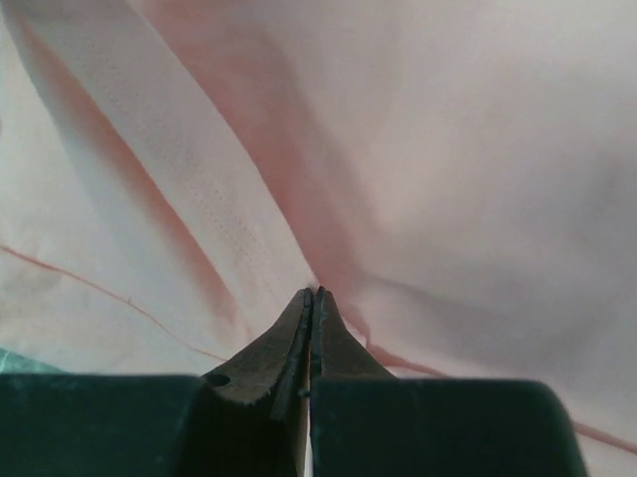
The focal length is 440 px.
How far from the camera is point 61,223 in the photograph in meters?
0.23

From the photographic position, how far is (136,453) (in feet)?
0.10

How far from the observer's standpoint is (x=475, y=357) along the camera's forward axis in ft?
0.57

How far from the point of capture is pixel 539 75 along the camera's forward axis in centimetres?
14.9

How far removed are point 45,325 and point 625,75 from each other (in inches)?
11.45

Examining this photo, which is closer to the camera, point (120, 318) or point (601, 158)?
point (601, 158)

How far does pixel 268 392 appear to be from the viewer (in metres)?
0.07

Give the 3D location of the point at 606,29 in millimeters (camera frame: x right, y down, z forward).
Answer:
(95, -69, 140)

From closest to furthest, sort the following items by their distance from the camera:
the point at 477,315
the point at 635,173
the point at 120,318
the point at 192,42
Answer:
the point at 635,173, the point at 477,315, the point at 192,42, the point at 120,318

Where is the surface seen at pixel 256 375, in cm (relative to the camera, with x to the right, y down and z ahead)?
(-1.1, 2.5, 7.8)

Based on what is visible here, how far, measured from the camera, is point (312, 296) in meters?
0.14

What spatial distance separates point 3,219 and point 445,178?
0.24 metres

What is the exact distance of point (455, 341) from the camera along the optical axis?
0.580ft

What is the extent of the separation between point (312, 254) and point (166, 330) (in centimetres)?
8.4

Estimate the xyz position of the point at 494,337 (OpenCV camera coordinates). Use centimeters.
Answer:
(7.1, 4.0, 17.1)

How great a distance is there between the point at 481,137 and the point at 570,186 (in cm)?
3.6

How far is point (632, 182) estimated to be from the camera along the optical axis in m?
0.14

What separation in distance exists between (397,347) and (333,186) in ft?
0.24

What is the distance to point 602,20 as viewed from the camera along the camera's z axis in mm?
140

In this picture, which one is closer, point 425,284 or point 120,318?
point 425,284

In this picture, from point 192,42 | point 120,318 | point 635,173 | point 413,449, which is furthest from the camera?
point 120,318

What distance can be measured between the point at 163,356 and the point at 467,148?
0.558 feet
